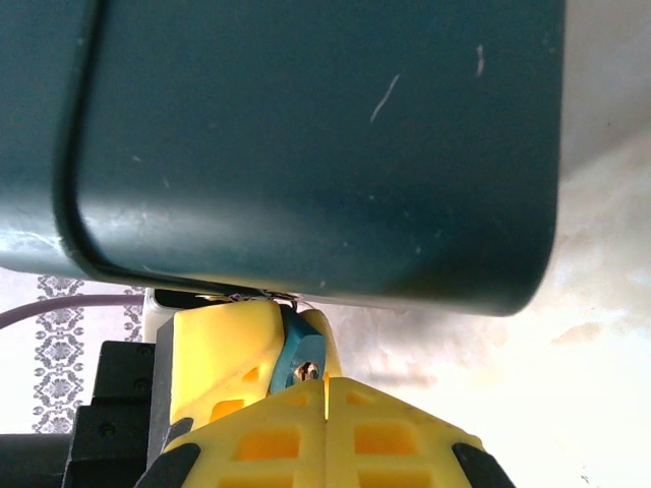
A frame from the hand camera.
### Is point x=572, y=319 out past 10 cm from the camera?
yes

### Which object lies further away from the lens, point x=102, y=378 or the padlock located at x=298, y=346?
point x=102, y=378

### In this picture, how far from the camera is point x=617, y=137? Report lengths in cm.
approximately 11.7 cm

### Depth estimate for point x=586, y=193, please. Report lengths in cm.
approximately 12.7 cm

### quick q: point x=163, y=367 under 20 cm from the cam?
yes

